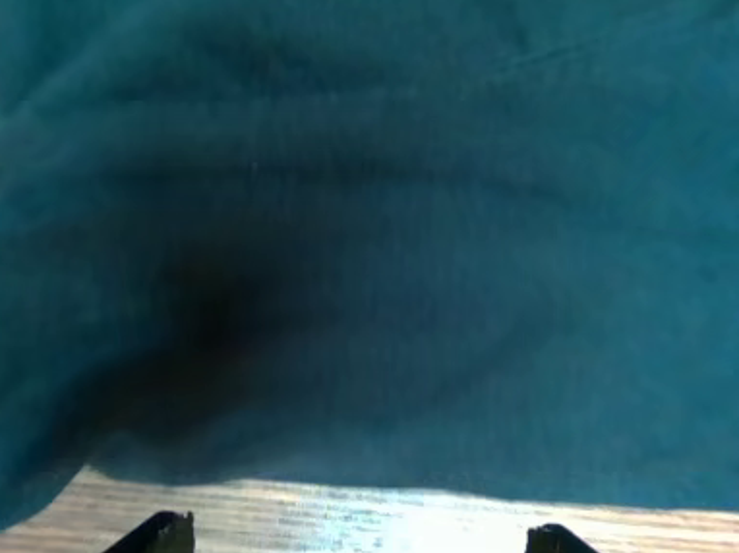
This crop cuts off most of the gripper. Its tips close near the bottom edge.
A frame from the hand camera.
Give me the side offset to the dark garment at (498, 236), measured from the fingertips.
Right: 3.0 cm

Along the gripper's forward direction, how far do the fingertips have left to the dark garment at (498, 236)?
Roughly 6.3 cm

